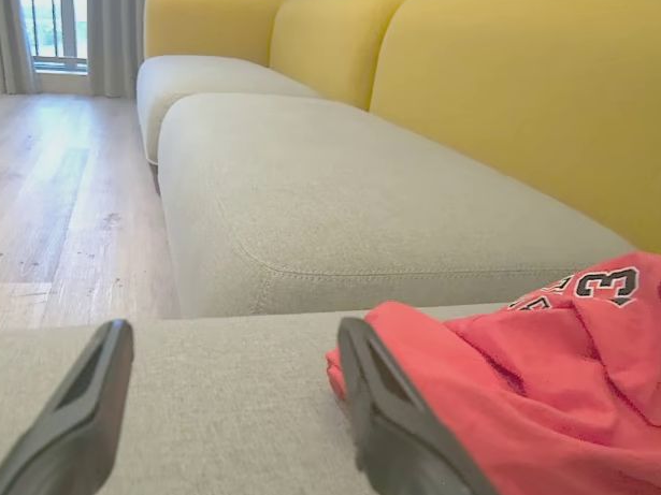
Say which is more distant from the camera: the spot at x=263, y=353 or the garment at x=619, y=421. The spot at x=263, y=353 is further.
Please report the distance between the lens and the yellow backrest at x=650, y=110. Maybe 81.9 cm.
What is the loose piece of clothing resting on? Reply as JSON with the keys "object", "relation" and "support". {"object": "red garment", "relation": "on", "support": "grey sofa seat"}
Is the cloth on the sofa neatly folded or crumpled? crumpled
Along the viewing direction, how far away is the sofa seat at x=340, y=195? It's about 69.5 cm away.
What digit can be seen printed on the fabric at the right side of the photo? 3
